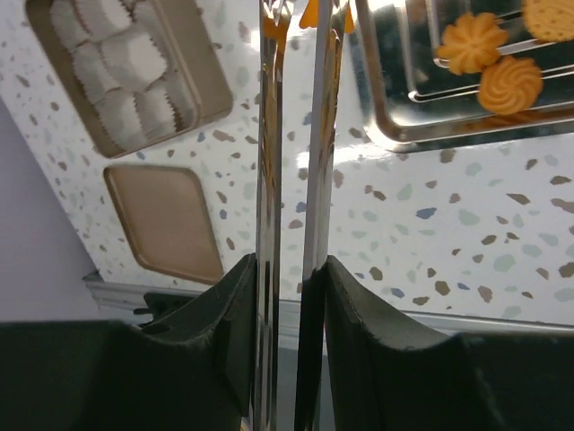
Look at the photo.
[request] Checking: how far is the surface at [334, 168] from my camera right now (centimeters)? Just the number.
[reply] 36.2
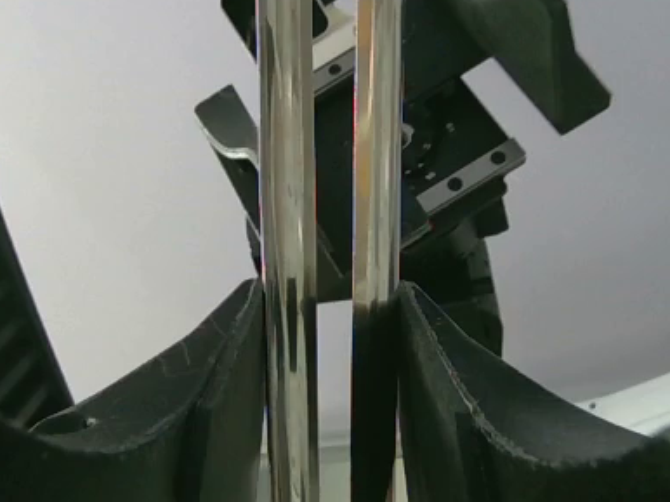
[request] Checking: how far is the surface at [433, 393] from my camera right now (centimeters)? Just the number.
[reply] 8.9
